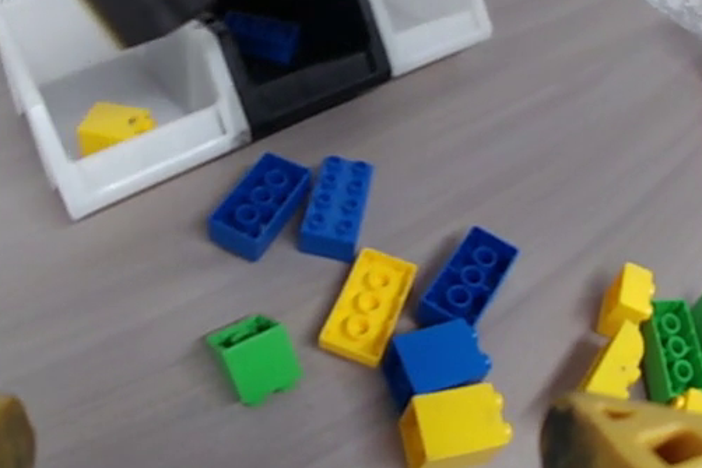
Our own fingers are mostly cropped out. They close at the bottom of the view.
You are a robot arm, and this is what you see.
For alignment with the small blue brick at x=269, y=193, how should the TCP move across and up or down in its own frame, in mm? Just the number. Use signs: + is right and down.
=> (-2, 90)
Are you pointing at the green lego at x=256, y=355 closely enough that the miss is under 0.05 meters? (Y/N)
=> N.
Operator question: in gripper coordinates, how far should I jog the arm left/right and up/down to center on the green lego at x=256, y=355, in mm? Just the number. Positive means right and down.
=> (-8, 113)
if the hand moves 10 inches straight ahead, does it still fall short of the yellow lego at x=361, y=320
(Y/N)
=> N.
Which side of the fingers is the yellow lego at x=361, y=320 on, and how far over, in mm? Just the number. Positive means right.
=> 45
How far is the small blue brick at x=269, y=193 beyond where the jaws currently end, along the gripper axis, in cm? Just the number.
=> 23.5
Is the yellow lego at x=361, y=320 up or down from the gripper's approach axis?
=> down
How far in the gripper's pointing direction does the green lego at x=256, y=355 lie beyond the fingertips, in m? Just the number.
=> 0.128
